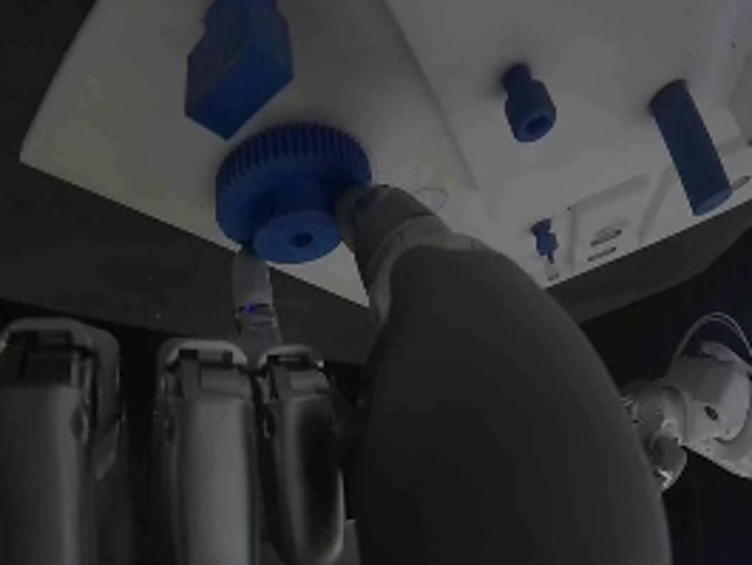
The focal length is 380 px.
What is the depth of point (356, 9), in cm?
8.5
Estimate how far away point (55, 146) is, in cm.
9.7
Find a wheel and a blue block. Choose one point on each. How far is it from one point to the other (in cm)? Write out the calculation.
Wheel: at (293, 185), depth ≈ 12.2 cm
Blue block: at (236, 55), depth ≈ 6.4 cm
Difference in the image plane ≈ 0.7 cm
Depth difference = 12.2 - 6.4 = 5.8 cm
Total distance = √(difference in the image plane² + depth difference²) = √(0.7² + 5.8²) = 5.8 cm
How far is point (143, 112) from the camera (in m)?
0.10
